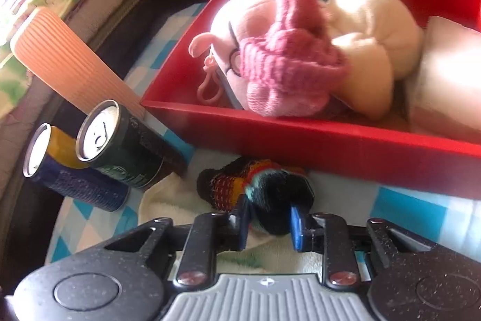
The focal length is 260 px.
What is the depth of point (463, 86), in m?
0.135
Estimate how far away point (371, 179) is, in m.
0.171
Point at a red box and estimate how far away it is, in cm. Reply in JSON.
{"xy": [334, 143], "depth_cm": 13.4}
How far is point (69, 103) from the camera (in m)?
0.324
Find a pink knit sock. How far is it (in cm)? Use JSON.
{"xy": [285, 67], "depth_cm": 11.4}
